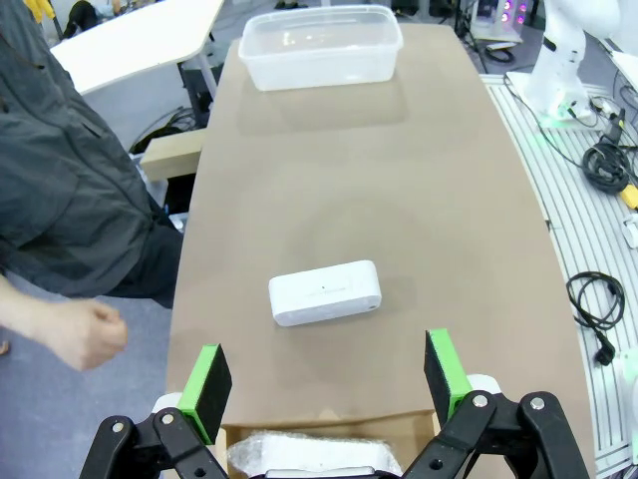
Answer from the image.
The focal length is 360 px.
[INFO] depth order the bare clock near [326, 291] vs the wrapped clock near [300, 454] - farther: The bare clock
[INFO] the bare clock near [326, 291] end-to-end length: 13.0 cm
